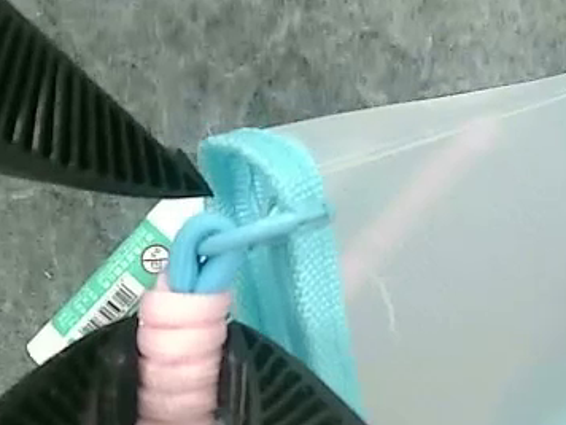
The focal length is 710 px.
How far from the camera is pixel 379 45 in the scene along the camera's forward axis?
27.0 cm

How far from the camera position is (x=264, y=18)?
0.260 metres

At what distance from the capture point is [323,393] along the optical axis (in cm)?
11.2

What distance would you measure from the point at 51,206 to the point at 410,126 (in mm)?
133

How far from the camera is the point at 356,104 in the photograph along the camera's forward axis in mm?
269

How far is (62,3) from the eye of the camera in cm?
24.5

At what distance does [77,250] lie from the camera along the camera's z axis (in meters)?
0.249

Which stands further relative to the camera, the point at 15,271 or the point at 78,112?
the point at 15,271

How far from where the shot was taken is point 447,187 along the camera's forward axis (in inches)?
10.45

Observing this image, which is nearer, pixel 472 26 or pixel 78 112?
pixel 78 112

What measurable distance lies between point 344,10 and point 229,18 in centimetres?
4.2

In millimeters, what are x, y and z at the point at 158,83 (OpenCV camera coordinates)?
(-44, -46, 253)

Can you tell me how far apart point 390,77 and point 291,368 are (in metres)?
0.174

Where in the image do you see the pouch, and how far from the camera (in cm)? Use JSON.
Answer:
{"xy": [496, 261], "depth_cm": 28.0}

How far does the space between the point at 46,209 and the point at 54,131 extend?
0.134m

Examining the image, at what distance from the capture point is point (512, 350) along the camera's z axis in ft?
0.937

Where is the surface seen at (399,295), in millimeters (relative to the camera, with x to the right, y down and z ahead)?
(41, 29, 255)
